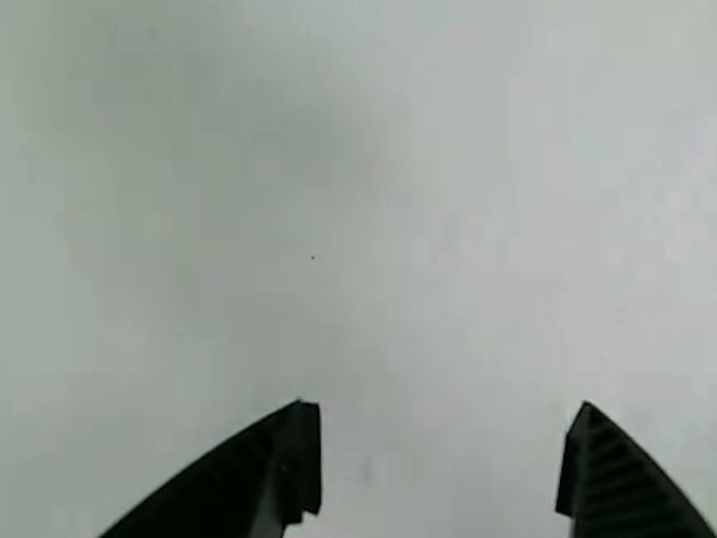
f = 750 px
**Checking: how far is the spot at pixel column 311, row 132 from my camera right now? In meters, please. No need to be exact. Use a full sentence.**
The camera is separated from the spot at pixel column 311, row 132 by 0.22 meters.

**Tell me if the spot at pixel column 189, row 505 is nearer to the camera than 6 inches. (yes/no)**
yes

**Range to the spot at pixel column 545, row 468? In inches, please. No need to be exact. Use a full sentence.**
The range from the camera to the spot at pixel column 545, row 468 is 8 inches.

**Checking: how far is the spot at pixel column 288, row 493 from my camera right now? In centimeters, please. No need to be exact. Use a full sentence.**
The spot at pixel column 288, row 493 is at a depth of 12 centimeters.

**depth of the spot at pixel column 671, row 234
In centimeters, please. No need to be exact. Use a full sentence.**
Along the camera's viewing axis, the spot at pixel column 671, row 234 is 20 centimeters out.

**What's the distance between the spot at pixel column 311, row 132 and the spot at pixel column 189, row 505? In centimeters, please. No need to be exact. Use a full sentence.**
The distance from the spot at pixel column 311, row 132 to the spot at pixel column 189, row 505 is 14 centimeters.

